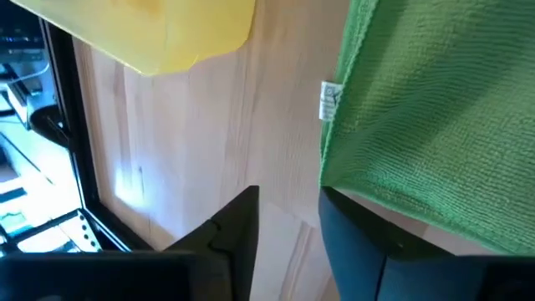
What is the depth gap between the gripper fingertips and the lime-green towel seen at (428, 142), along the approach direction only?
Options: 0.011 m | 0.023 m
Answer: 0.023 m
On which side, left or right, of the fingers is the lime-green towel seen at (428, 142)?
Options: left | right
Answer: right
